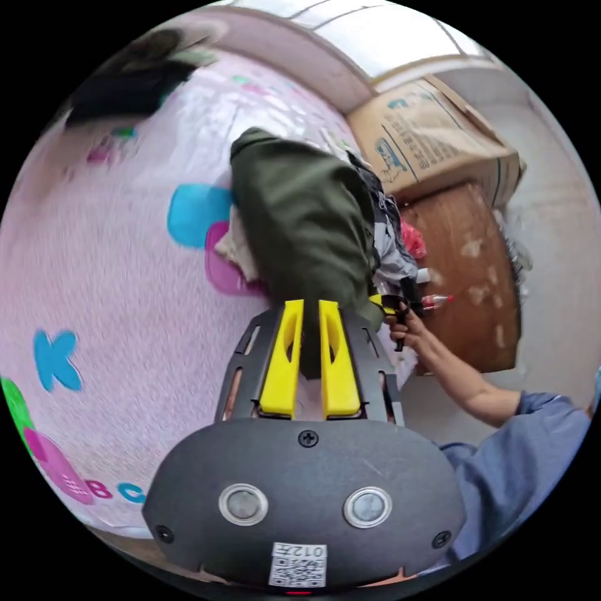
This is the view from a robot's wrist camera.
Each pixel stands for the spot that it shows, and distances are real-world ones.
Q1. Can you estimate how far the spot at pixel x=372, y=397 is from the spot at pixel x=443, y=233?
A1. 1135 mm

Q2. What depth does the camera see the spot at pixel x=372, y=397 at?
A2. 64 mm

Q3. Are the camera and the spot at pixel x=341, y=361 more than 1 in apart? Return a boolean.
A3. True

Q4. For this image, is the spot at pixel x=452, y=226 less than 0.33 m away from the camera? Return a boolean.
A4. False

